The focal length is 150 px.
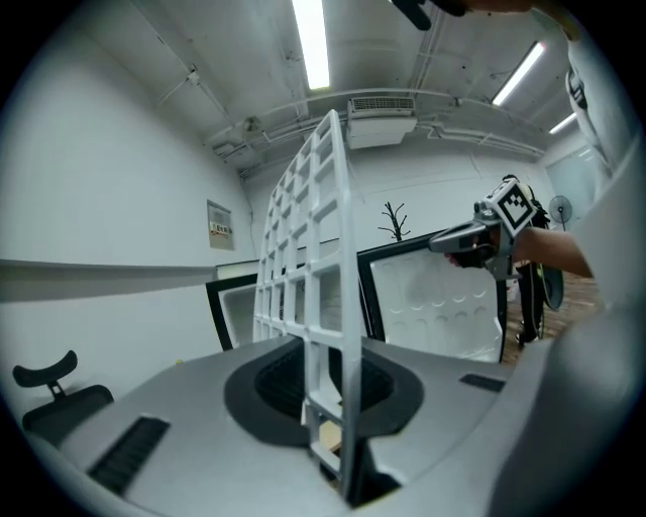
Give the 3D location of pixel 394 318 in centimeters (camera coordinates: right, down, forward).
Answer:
(21.5, 18.2, 41.6)

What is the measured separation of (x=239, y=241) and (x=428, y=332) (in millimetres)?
2081

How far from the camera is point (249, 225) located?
7.193 feet

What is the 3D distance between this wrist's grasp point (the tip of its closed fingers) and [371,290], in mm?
352

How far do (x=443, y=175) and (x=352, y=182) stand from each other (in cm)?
156.6

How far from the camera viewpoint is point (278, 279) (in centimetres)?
13.5

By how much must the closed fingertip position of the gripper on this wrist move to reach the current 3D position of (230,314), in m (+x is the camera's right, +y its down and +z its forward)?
(-0.203, 0.067, 0.175)

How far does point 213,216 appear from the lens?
142.0 centimetres

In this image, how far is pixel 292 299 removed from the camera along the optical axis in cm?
11.8

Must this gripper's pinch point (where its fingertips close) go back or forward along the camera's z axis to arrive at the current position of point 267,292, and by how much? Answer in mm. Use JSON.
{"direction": "forward", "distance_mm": 40}

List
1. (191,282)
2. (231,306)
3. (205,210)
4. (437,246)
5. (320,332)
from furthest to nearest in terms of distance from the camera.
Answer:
(205,210) > (191,282) > (231,306) > (437,246) > (320,332)

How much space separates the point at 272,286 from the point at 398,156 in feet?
9.217

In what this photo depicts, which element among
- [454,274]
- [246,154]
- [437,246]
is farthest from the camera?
[246,154]

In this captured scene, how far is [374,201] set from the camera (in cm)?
206.9

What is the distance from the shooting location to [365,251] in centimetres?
43.8

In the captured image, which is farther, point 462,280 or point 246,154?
point 246,154

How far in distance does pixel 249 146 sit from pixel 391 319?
2.423m

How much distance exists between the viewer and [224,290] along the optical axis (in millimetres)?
280

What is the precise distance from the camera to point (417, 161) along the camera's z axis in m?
1.986

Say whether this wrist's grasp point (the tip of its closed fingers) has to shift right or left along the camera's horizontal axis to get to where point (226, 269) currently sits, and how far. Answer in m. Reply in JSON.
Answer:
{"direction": "left", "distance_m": 0.228}

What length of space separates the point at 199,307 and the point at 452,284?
1640mm

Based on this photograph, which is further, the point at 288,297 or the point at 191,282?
the point at 191,282

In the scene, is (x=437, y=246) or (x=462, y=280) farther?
(x=462, y=280)

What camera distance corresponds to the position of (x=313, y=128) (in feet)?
5.700

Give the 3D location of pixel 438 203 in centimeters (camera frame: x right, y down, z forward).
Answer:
(179.2, -84.4, 194.8)

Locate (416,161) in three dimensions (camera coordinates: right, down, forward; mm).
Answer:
(1515, -1568, 1988)

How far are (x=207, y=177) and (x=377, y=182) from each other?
2239mm
